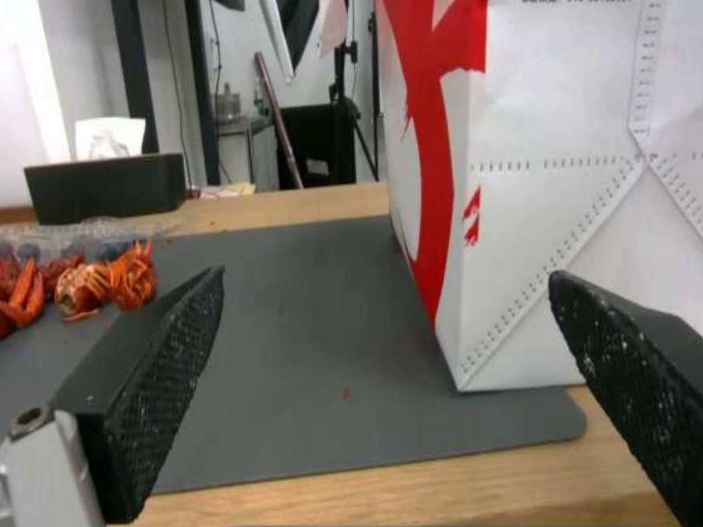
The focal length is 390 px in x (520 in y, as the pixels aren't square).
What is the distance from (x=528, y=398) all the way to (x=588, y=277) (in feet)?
0.189

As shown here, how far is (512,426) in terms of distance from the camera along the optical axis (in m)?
0.195

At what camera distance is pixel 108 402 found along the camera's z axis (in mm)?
73

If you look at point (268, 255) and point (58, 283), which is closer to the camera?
point (58, 283)

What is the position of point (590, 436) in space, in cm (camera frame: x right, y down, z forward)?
(11.7, 6.4, 18.8)

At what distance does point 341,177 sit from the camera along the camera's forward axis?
7.737 feet

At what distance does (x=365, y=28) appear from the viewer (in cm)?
242.4

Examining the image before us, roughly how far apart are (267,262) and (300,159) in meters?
2.313

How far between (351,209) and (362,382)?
0.422m

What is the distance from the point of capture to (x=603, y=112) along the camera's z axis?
176 millimetres

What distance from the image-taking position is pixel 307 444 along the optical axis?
0.197 meters

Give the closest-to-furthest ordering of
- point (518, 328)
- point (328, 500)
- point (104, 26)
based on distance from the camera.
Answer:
point (328, 500) → point (518, 328) → point (104, 26)

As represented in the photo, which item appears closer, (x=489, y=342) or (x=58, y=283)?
(x=489, y=342)

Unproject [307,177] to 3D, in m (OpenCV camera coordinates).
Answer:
(-0.300, -0.439, 2.648)

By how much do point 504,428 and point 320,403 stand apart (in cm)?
10.0

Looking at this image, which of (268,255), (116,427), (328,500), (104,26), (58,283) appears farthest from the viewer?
(104,26)

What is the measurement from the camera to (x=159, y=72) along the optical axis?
3.304 feet

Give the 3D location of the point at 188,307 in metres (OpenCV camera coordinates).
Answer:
(-0.042, 0.008, 0.100)

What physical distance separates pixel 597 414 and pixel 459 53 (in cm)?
15.6

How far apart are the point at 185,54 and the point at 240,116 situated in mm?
687

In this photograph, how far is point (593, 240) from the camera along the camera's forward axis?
0.628 ft

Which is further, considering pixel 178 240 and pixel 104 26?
pixel 104 26

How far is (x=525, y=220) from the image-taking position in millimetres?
190
